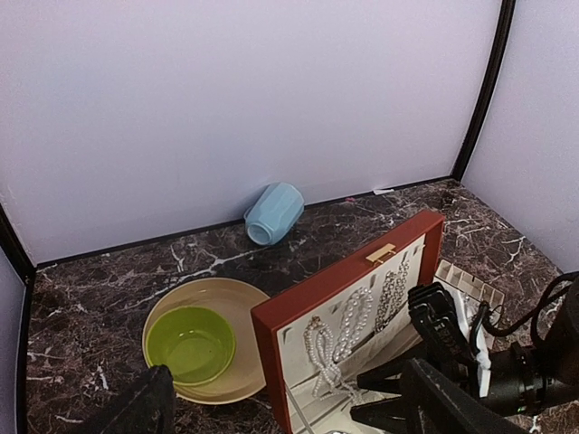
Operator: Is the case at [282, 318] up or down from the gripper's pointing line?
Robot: It's down.
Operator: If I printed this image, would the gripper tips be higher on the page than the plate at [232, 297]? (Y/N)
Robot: N.
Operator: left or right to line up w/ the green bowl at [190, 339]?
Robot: I'd say left.
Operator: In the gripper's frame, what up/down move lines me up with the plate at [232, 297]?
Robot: Go 208 millimeters down.
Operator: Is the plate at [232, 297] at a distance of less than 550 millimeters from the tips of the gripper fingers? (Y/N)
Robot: Y
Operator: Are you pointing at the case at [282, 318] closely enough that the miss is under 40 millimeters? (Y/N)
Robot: N
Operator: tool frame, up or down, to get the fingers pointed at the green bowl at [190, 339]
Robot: Move down.
